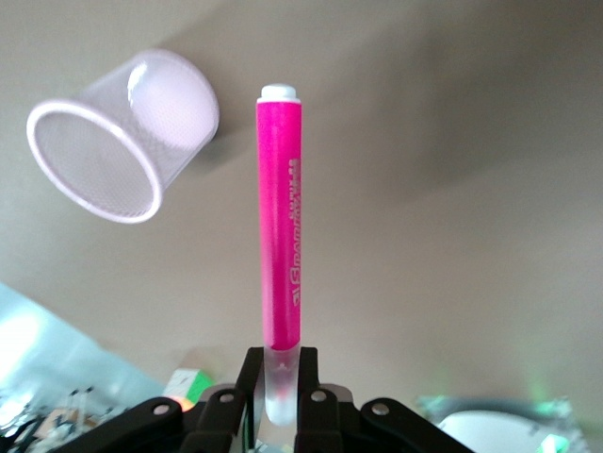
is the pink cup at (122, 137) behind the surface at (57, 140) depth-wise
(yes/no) no
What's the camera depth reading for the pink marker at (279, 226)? 12.3 cm
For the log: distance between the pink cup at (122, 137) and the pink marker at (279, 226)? 13.2 cm
